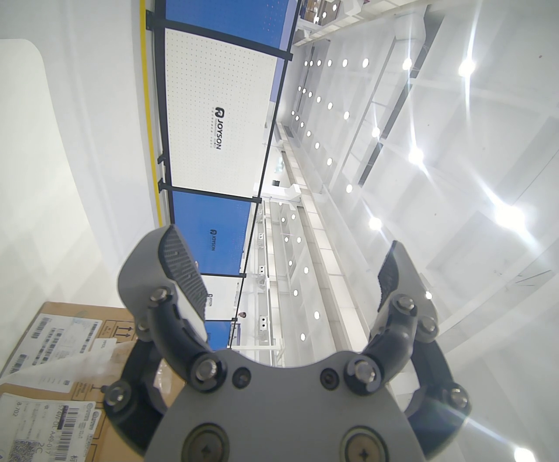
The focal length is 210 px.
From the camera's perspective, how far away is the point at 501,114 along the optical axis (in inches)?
121.20

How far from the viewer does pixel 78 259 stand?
36.2 centimetres

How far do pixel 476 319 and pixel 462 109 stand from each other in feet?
12.757

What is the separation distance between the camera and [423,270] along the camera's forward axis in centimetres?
428.1

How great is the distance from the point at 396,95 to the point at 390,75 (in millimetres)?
639

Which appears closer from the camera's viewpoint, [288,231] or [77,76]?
[77,76]

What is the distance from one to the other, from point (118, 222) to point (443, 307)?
5228 millimetres

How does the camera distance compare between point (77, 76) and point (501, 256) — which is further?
point (501, 256)

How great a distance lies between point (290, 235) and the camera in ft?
28.260

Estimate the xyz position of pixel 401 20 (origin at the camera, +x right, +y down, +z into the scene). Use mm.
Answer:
(2851, -5201, 4708)

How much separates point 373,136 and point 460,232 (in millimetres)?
3226

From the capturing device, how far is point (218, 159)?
7.449 ft

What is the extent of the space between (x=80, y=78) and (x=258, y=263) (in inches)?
289.54

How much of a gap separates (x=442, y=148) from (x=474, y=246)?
1976mm

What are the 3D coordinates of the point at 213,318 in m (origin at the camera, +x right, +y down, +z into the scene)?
(-1.374, 1.678, 3.935)

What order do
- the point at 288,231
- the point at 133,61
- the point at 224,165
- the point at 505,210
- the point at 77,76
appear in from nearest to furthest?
1. the point at 77,76
2. the point at 133,61
3. the point at 224,165
4. the point at 505,210
5. the point at 288,231

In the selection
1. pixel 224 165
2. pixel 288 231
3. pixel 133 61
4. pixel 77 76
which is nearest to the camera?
pixel 77 76

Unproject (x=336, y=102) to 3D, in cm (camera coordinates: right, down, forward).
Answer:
(172.0, -437.6, 702.6)

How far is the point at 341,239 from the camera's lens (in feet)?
20.931

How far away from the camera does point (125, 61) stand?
4.383 feet

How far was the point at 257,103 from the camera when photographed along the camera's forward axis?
1.998m

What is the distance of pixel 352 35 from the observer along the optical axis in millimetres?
6441
